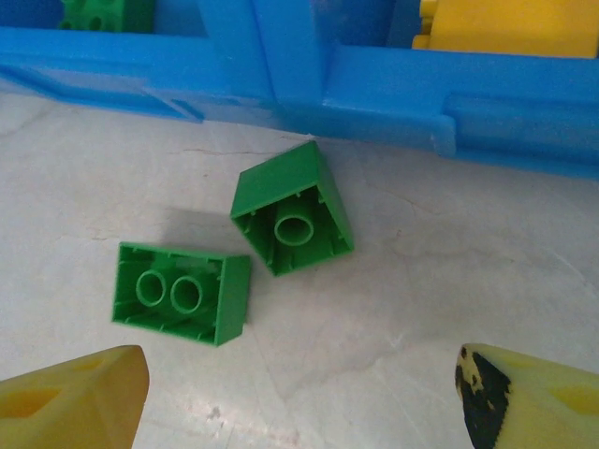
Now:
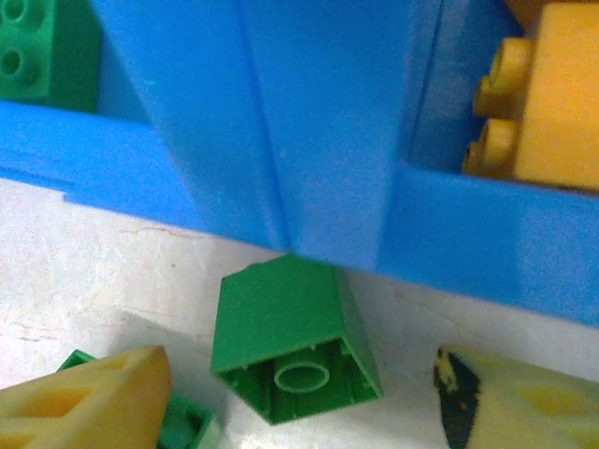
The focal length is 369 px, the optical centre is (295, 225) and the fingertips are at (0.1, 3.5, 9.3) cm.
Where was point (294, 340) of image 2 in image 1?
[285, 190]
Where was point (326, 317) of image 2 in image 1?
[307, 174]
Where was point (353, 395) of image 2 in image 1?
[333, 250]
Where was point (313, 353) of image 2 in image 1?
[300, 205]
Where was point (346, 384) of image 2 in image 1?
[327, 241]
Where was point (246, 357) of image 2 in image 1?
[254, 205]
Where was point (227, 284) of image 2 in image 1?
[243, 175]
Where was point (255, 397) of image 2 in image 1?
[261, 244]
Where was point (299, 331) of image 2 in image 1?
[288, 184]
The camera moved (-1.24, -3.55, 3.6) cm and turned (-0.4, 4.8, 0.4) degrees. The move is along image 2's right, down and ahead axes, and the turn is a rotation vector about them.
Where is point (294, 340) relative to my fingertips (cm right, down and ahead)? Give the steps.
In image 1: (285, 190)
Lens distortion: small
With the camera's turn undone = (285, 190) rotated by (0.4, -4.8, -0.4) degrees = (254, 187)
Parallax in y = 187 - 340 = -153 px
Pixels from centre = 187 - 225 = -38 px
Depth = (focal length · move down - pixels from centre · move ahead) / parallax = (369 · (-3.55) - (-38) · 3.6) / (-153) = (-1309.95 - (-136.8)) / (-153) = -1173.15 / (-153) = 7.7 cm
Right of the camera = (x - centre x) · depth / focal length = (294 - 295) · 7.7 / 369 = 0.0 cm
Down from the camera = (y - centre y) · depth / focal length = (340 - 225) · 7.7 / 369 = 2.4 cm
From the fingertips = (right, down, depth) - fingertips = (0.0, 2.4, 7.7) - (0.1, 3.5, 9.3) = (-0.1, -1.1, -1.6) cm
Is that point where the fingertips would close? maybe
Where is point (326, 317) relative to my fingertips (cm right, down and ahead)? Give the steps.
In image 1: (307, 174)
Lens distortion: small
With the camera's turn undone = (307, 174) rotated by (0.4, -4.8, -0.4) degrees = (276, 171)
Parallax in y = 171 - 317 = -146 px
Pixels from centre = 171 - 225 = -54 px
Depth = (focal length · move down - pixels from centre · move ahead) / parallax = (369 · (-3.55) - (-54) · 3.6) / (-146) = (-1309.95 - (-194.4)) / (-146) = -1115.55 / (-146) = 7.6 cm
Right of the camera = (x - centre x) · depth / focal length = (326 - 295) · 7.6 / 369 = 0.6 cm
Down from the camera = (y - centre y) · depth / focal length = (317 - 225) · 7.6 / 369 = 1.9 cm
From the fingertips = (right, down, depth) - fingertips = (0.6, 1.9, 7.6) - (0.1, 3.5, 9.3) = (0.5, -1.6, -1.7) cm
Is that point where the fingertips would close? no
